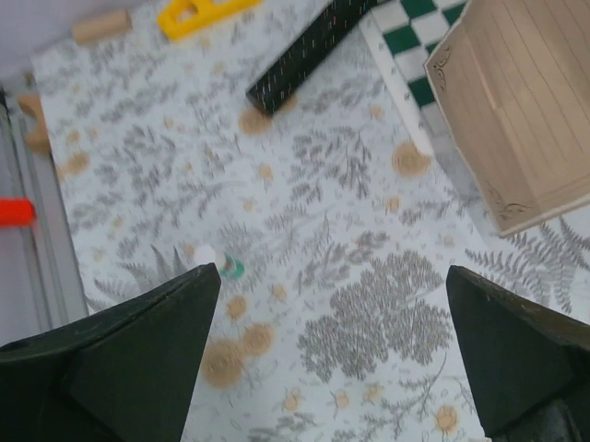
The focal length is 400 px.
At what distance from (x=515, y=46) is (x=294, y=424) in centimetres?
37.2

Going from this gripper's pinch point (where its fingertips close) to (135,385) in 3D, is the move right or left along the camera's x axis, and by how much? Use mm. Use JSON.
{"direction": "left", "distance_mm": 49}

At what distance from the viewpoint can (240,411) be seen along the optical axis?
0.374 meters

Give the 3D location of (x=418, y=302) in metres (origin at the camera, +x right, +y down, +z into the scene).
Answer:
(0.116, 0.077, 0.363)

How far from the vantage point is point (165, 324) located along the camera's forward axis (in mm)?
109

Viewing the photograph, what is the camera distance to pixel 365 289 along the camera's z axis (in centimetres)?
37.8

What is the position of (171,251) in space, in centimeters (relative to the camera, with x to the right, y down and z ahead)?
(-13.1, 3.3, 43.8)

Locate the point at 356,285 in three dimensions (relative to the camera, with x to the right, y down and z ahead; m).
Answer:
(0.060, 0.063, 0.381)

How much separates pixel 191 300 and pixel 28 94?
588mm

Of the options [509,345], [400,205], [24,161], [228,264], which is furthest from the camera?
[24,161]

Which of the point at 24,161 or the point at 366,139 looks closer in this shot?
the point at 366,139

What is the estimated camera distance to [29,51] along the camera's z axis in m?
0.565

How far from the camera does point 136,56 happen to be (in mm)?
529

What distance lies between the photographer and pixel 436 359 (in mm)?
346

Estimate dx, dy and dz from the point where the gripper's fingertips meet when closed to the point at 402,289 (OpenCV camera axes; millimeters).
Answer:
(90, 45, 221)

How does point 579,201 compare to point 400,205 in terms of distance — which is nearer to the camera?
point 579,201

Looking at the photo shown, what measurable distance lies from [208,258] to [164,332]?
0.756 ft

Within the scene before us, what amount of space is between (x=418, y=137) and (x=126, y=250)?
1.111 feet

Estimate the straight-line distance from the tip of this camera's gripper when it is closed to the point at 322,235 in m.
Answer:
0.256

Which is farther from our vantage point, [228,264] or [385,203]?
[385,203]

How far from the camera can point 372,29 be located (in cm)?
46.1

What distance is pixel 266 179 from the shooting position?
437 mm

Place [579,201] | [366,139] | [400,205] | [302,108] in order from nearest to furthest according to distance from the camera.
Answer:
[579,201] → [400,205] → [366,139] → [302,108]

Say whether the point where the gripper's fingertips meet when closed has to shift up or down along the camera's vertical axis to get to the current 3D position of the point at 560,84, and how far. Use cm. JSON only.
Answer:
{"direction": "up", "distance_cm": 11.9}

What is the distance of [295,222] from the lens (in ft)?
1.362

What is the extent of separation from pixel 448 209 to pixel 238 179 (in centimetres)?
22.6

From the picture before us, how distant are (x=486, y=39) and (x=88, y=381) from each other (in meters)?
0.360
